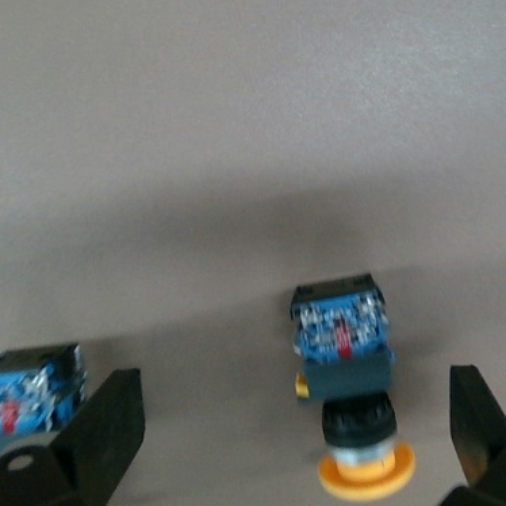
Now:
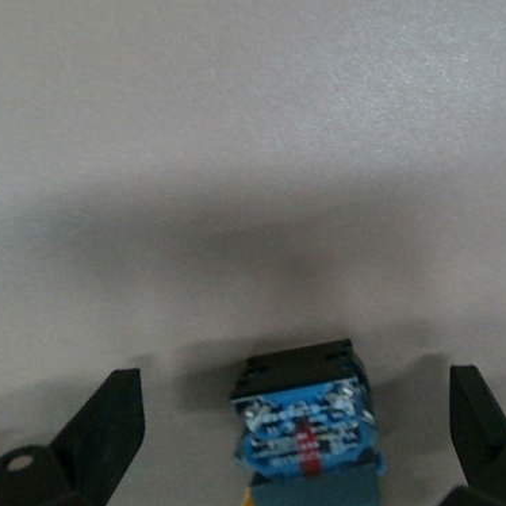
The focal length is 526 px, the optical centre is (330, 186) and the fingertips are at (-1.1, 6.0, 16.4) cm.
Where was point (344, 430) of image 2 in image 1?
[368, 328]
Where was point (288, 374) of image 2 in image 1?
[328, 292]
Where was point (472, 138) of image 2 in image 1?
[461, 129]
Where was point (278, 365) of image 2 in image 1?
[319, 289]
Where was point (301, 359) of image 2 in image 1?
[335, 284]
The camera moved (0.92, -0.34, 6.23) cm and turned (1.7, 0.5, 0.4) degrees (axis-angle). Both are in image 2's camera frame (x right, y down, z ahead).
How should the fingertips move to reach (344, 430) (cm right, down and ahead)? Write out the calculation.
Match in image 1: (368, 328)
Lens distortion: small
With the camera's turn undone = (368, 328) rotated by (-1.7, -0.5, -0.4) degrees = (365, 345)
Shift in y = 345 − 430 = -85 px
Pixels from centre = 345 − 186 = 159 px
Depth = (focal length × move down − pixels from centre × move ahead) ÷ shift = (526 × (-0.34) − 159 × 6.23) ÷ (-85) = (-178.84 − 990.57) ÷ (-85) = -1169.41 ÷ (-85) = 13.8 cm
Right of the camera = (x − centre x) × depth ÷ focal length = (344 − 330) × 13.8 ÷ 526 = 0.4 cm
Down from the camera = (y − centre y) × depth ÷ focal length = (430 − 186) × 13.8 ÷ 526 = 6.4 cm
From the fingertips = (right, down, depth) − fingertips = (0.4, 6.4, 13.8) − (-1.1, 6.0, 16.4) = (1.5, 0.4, -2.6) cm
Would closing now pinch that exact spot? maybe
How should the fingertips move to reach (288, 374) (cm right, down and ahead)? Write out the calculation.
Match in image 1: (328, 292)
Lens distortion: small
With the camera's turn undone = (328, 292) rotated by (-1.7, -0.5, -0.4) degrees = (324, 308)
Shift in y = 308 − 374 = -66 px
Pixels from centre = 308 − 186 = 122 px
Depth = (focal length × move down − pixels from centre × move ahead) ÷ shift = (526 × (-0.34) − 122 × 6.23) ÷ (-66) = (-178.84 − 760.06) ÷ (-66) = -938.9 ÷ (-66) = 14.2 cm
Right of the camera = (x − centre x) × depth ÷ focal length = (288 − 330) × 14.2 ÷ 526 = -1.1 cm
Down from the camera = (y − centre y) × depth ÷ focal length = (374 − 186) × 14.2 ÷ 526 = 5.1 cm
From the fingertips = (right, down, depth) − fingertips = (-1.1, 5.1, 14.2) − (-1.1, 6.0, 16.4) = (0.0, -0.9, -2.2) cm
Would closing now pinch that exact spot? maybe
